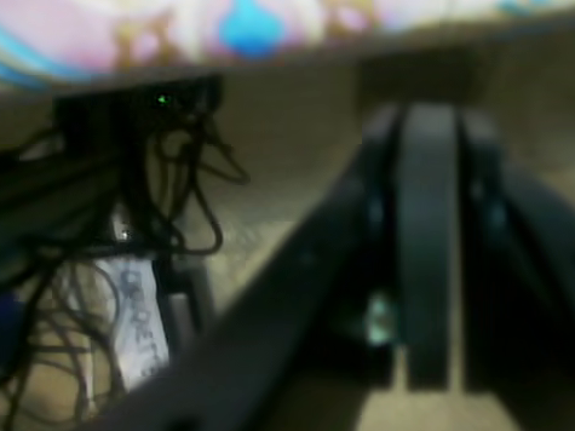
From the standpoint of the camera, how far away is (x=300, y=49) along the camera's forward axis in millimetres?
147

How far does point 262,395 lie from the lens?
0.065 m

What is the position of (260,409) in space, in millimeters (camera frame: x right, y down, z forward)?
(-2, 18, 64)

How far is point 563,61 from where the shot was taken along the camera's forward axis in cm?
82.7

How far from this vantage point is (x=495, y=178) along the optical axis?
0.297 feet

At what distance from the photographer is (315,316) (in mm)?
75

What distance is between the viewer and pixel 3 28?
146 mm

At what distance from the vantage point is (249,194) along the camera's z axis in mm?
882

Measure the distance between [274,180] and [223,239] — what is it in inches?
3.87

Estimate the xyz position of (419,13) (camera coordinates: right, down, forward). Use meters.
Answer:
(0.029, -0.045, 0.144)

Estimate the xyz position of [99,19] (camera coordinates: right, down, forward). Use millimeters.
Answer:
(-37, -40, 145)

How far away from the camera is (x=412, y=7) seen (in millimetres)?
144

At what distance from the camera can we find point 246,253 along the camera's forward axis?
0.896 metres
